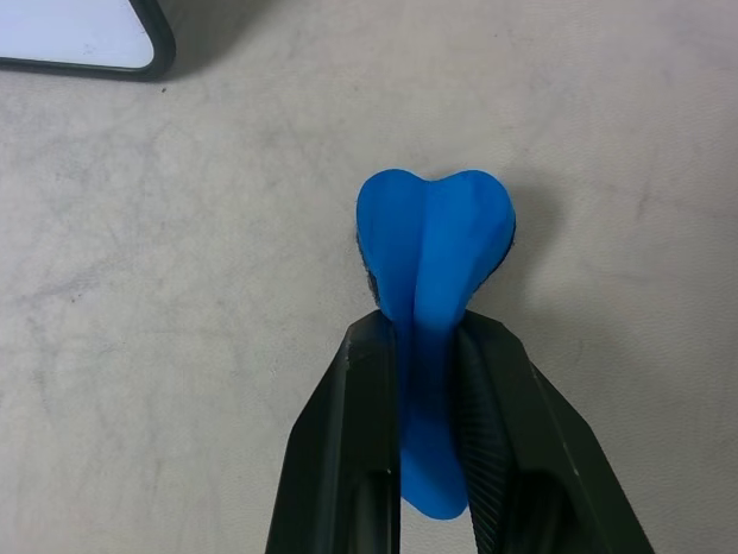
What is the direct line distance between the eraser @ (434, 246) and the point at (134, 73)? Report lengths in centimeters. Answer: 9.8 centimetres
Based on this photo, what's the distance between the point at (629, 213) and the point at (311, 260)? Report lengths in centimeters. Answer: 7.9 centimetres
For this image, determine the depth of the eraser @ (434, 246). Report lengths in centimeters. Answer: 9.2 centimetres
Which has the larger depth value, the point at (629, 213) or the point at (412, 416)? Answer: The point at (629, 213)
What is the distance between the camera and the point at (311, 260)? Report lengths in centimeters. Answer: 11.9 centimetres
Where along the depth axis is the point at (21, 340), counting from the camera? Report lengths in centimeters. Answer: 12.6 centimetres
